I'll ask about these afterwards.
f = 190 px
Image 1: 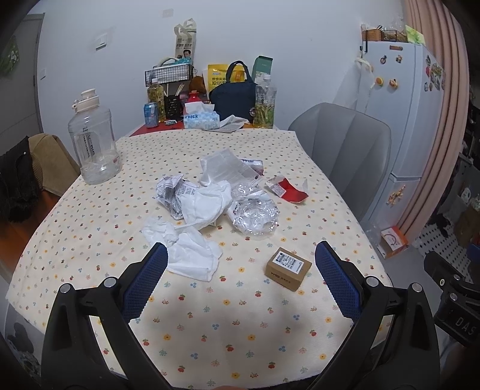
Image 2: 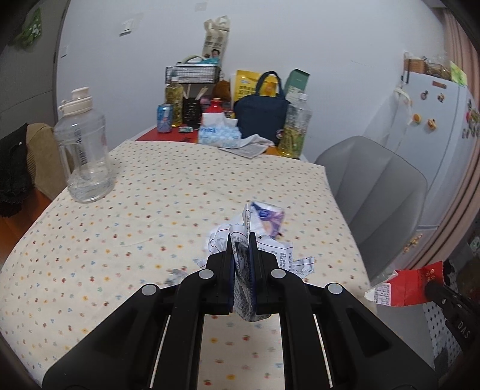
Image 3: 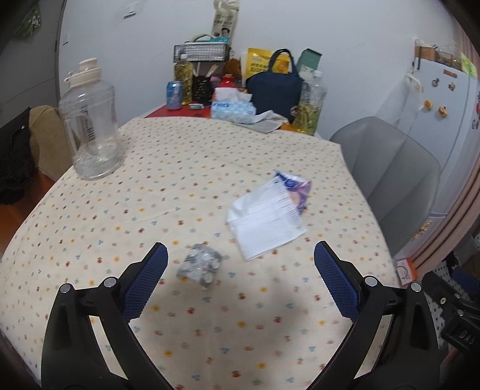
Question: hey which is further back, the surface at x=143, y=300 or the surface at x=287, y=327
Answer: the surface at x=287, y=327

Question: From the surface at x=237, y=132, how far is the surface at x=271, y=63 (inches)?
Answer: approximately 13.2 inches

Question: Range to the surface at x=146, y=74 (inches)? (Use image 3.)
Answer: approximately 31.8 inches

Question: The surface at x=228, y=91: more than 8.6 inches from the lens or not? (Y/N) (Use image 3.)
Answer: Y

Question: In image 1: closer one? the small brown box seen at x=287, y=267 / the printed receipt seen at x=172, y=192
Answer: the small brown box

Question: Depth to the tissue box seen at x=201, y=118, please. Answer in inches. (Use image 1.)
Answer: approximately 25.5 inches

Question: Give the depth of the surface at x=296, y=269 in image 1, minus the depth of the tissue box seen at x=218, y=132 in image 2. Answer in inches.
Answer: -15.1 inches

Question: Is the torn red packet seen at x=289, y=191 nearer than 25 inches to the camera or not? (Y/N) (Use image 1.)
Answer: Y

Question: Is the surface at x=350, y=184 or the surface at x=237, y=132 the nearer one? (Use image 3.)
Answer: the surface at x=350, y=184

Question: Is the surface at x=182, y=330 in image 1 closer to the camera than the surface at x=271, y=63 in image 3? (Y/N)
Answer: Y

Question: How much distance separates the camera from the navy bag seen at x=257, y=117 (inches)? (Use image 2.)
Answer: approximately 25.3 inches

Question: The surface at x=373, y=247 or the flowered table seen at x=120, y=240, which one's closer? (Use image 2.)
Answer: the flowered table seen at x=120, y=240

